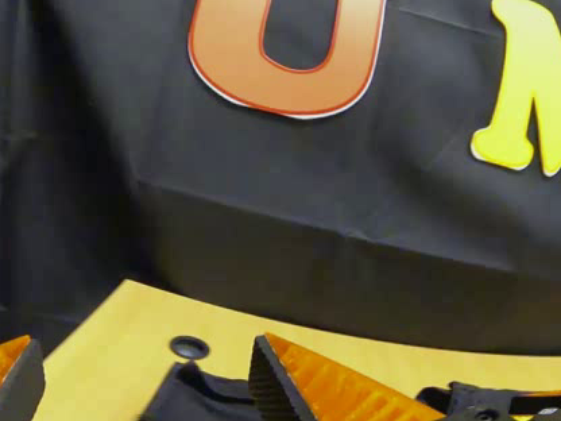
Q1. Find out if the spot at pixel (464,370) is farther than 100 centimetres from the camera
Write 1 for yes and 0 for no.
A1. 0

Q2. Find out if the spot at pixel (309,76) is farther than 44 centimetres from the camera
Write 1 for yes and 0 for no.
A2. 1

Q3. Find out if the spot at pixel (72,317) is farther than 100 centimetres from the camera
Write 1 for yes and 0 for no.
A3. 0

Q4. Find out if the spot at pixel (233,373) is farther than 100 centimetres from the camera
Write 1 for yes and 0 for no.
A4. 0

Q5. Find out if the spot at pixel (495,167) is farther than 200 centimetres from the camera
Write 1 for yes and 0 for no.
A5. 0

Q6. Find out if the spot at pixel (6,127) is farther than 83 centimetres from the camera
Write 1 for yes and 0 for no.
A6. 0

